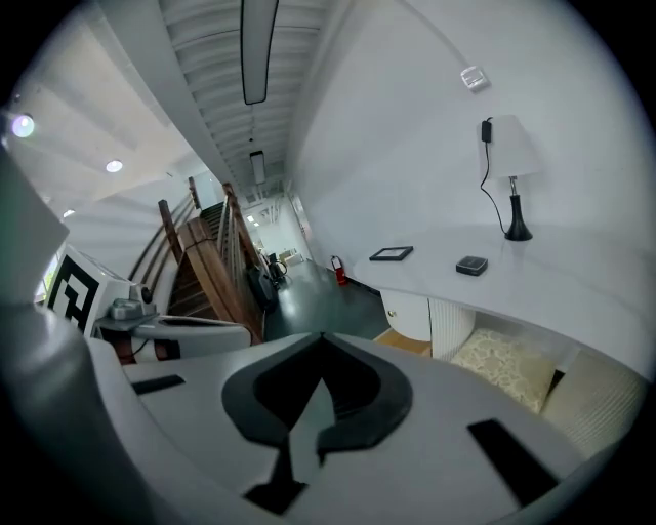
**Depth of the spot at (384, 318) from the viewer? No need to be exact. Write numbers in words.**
one hundred thirty-four centimetres

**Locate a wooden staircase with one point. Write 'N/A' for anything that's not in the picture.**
(205, 260)

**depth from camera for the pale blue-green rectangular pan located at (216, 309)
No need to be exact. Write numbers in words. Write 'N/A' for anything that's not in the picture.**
N/A

